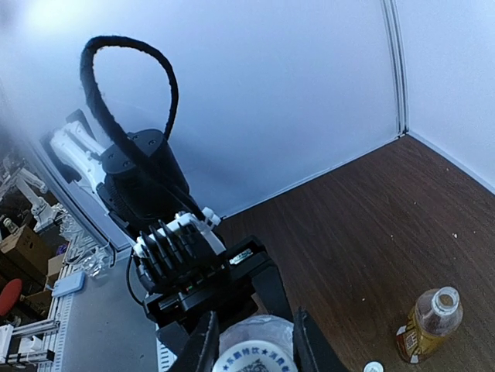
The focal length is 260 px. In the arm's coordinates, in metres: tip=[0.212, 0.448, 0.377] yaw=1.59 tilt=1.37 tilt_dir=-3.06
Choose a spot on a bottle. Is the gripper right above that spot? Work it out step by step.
Bottle: pixel (435, 317)
Going straight down, the gripper lands: below the image
Error right in the image ≈ 0.143 m
Error up in the image ≈ 0.045 m
Image right, in the arm's axes = (cos(yaw), sin(yaw)) = (cos(1.59), sin(1.59)) = (-0.019, 1.000)
Image up, in the arm's axes = (-sin(yaw), cos(yaw)) = (-1.000, -0.019)
Move = error right × image right + error up × image up = 0.143 × (-0.019, 1.000) + 0.045 × (-1.000, -0.019) = (-0.048, 0.142) m
New position = tip + move = (0.212, 0.448) + (-0.048, 0.142) = (0.164, 0.590) m
Length of the move = √((-0.048)² + 0.142²) = 0.150 m
Lined up (within 0.02 m)? 0.150 ≥ 0.02, so no
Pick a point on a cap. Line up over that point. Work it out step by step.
Cap: pixel (261, 356)
Going straight down, the gripper lands: below the image
Error right in the image ≈ 0.004 m
Error up in the image ≈ -0.014 m (as if seen from straight overhead; perspective puts the point's pixel above the landing spot)
Image right, in the arm's axes = (cos(yaw), sin(yaw)) = (cos(1.59), sin(1.59)) = (-0.019, 1.000)
Image up, in the arm's axes = (-sin(yaw), cos(yaw)) = (-1.000, -0.019)
Move = error right × image right + error up × image up = 0.004 × (-0.019, 1.000) + (-0.014) × (-1.000, -0.019) = (0.014, 0.004) m
New position = tip + move = (0.212, 0.448) + (0.014, 0.004) = (0.226, 0.452) m
Length of the move = √(0.014² + 0.004²) = 0.015 m
Already lined up (within 0.02 m)? 0.015 < 0.02, so yes
